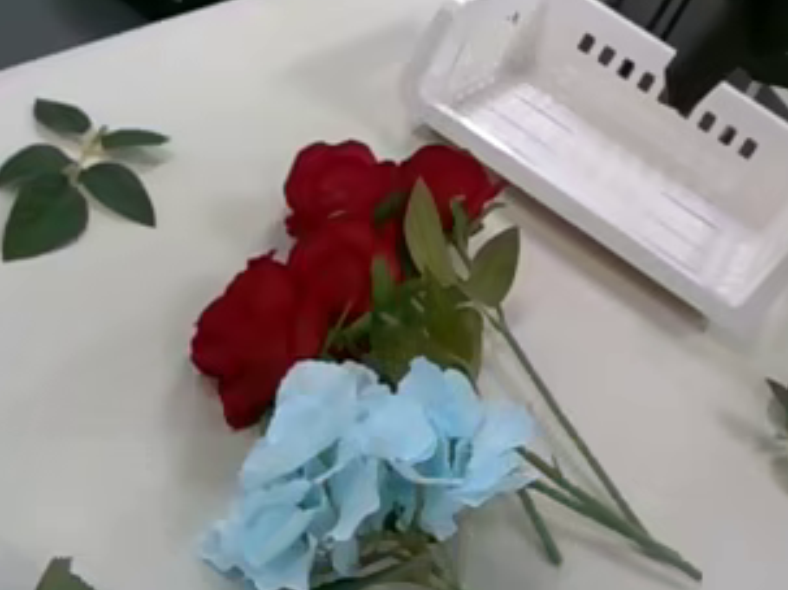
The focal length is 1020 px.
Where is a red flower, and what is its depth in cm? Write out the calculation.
Position in the image: (261, 328)
Edges: (217, 382), (301, 289)
Span in the image = √((301 − 217)² + (382 − 289)²) = 125 px
Real span ≈ 6.4 cm
Depth = focal length × real span / span in the image = 1020 × 6.4 / 125 = 52.2 cm
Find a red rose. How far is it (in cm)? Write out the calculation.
Position in the image: (321, 183)
Edges: (286, 198), (393, 165)
Span in the image = √((393 − 286)² + (198 − 165)²) = 112 px
Real span ≈ 7.7 cm
Depth = focal length × real span / span in the image = 1020 × 7.7 / 112 = 70.1 cm
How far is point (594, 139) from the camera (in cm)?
105.9
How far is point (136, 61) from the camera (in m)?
0.787
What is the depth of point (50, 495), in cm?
46.1
